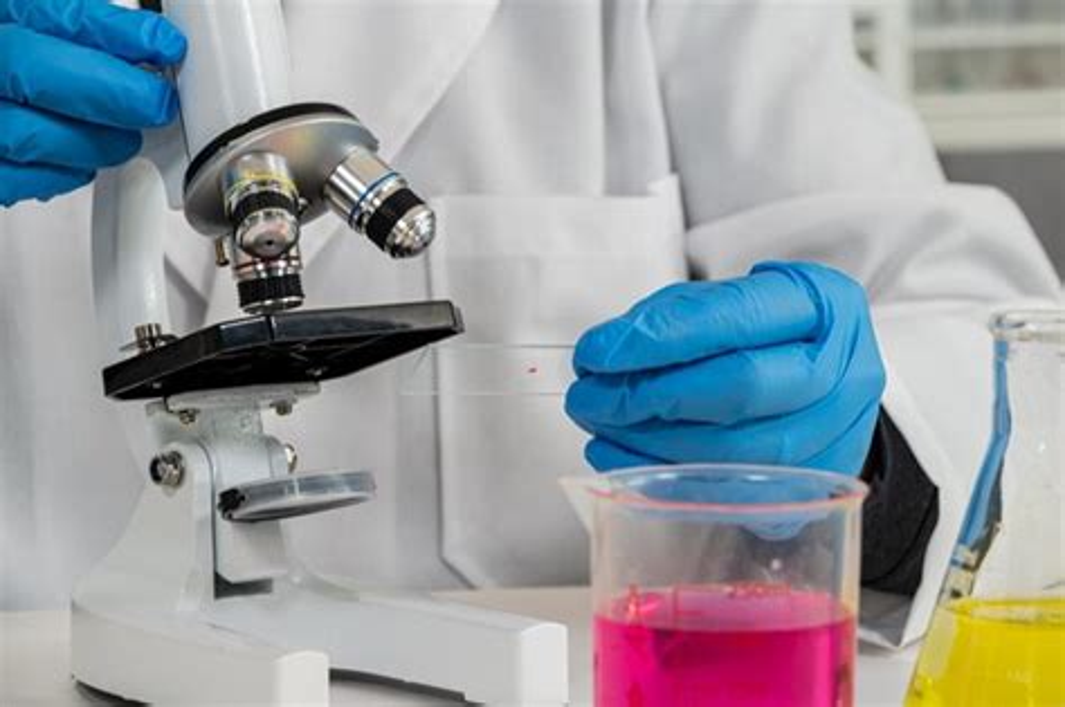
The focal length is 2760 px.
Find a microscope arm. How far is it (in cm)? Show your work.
Pixel: (129, 254)
Edges: (113, 360), (133, 160)
Apparent size = √((133 − 113)² + (360 − 160)²) = 201 px
Actual size ≈ 6.6 cm
Depth = focal length × actual size ÷ apparent size = 2760 × 6.6 ÷ 201 = 90.6 cm
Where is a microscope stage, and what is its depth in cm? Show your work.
Pixel: (284, 351)
Edges: (104, 382), (459, 319)
Apparent size = √((459 − 104)² + (382 − 319)²) = 361 px
Actual size ≈ 11.1 cm
Depth = focal length × actual size ÷ apparent size = 2760 × 11.1 ÷ 361 = 84.9 cm
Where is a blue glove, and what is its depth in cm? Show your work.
Pixel: (733, 373)
Edges: (567, 396), (879, 355)
Apparent size = √((879 − 567)² + (396 − 355)²) = 315 px
Actual size ≈ 10.2 cm
Depth = focal length × actual size ÷ apparent size = 2760 × 10.2 ÷ 315 = 89.4 cm
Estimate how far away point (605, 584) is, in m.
0.740
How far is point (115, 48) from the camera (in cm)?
87.0
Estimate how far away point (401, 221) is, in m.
0.822
